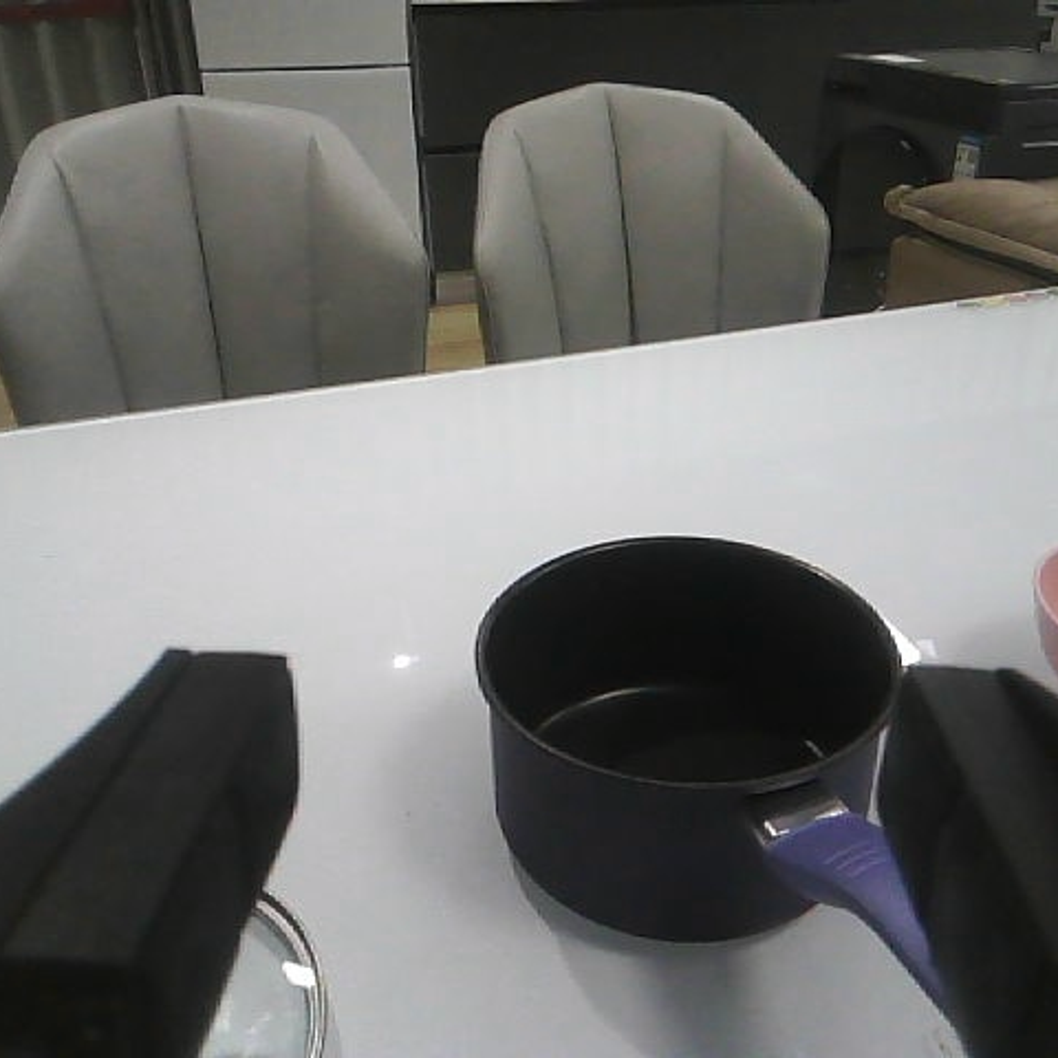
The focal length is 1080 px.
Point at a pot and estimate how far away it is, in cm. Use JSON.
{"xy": [691, 688], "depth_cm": 52.9}
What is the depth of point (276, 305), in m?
1.34
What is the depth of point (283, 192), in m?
1.31
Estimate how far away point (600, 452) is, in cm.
79.7
